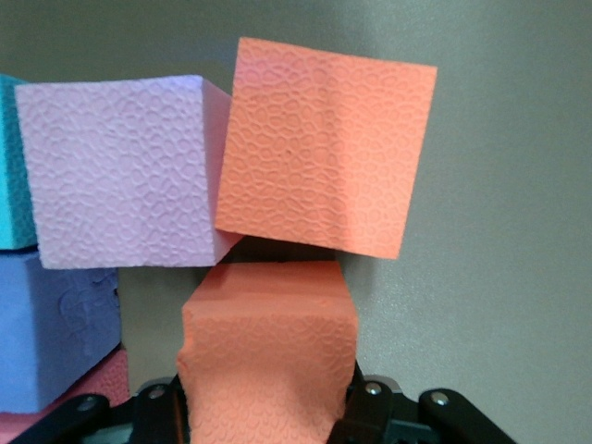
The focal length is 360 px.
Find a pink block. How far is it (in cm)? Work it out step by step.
Position in the image: (124, 154)
Opposite edges: (30, 179), (220, 169)
Size in the image = sqrt((220 - 30)^2 + (179 - 169)^2) = 190 px
True size ≈ 5.8 cm
Distance = focal length * true size / size in the image = 360 * 5.8 / 190 = 11.0 cm
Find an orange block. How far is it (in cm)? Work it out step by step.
Position in the image: (265, 361)
Opposite edges: (179, 352), (354, 352)
Size in the image = 354 - 179 = 175 px
True size ≈ 5.5 cm
Distance = focal length * true size / size in the image = 360 * 5.5 / 175 = 11.3 cm
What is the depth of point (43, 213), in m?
0.112
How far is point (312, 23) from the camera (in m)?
0.162
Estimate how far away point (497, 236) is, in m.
0.172
